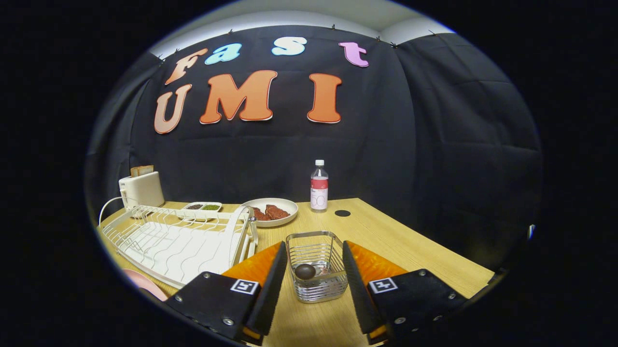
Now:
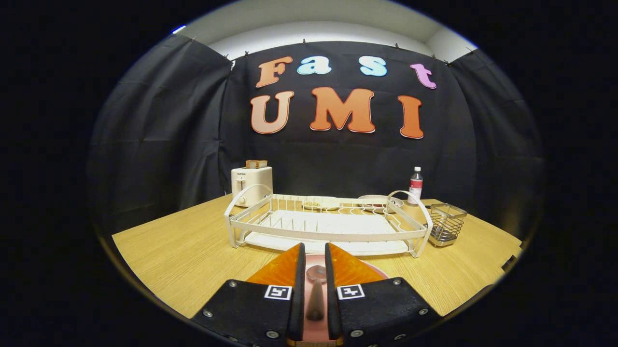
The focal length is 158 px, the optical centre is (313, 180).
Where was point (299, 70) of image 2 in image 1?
[207, 60]
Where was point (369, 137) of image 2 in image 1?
[267, 126]
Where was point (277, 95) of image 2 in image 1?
[177, 90]
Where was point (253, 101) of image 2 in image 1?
[159, 99]
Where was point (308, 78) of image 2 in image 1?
[212, 68]
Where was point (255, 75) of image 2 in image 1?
[170, 72]
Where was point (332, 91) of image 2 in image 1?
[229, 77]
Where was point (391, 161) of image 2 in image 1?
[293, 153]
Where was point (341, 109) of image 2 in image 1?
[234, 96]
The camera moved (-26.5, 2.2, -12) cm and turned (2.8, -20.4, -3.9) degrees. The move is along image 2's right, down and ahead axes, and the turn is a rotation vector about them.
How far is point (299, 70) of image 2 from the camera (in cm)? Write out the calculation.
Same point in image 1: (207, 60)
Lens distortion: too large to triangulate
Depth ≈ 79.5 cm
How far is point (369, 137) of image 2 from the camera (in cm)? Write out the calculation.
Same point in image 1: (267, 126)
Lens distortion: too large to triangulate
Depth ≈ 79.0 cm
